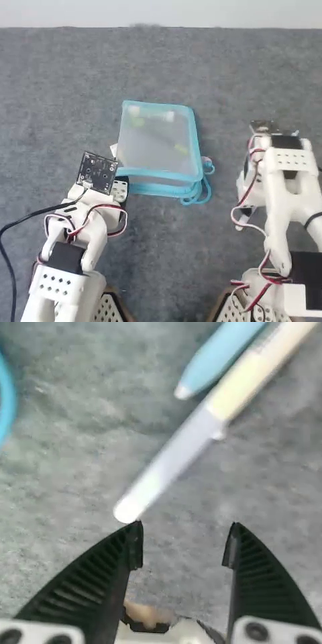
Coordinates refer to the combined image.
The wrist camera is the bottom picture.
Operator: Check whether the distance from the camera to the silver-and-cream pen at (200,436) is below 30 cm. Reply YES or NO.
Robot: YES
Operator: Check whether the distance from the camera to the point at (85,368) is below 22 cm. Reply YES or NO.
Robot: YES
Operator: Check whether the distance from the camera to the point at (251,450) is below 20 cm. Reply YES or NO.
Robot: YES
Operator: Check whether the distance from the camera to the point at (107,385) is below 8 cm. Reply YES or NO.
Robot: NO
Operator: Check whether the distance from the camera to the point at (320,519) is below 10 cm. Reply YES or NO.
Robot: NO
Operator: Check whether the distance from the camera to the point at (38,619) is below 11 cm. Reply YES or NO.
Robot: YES
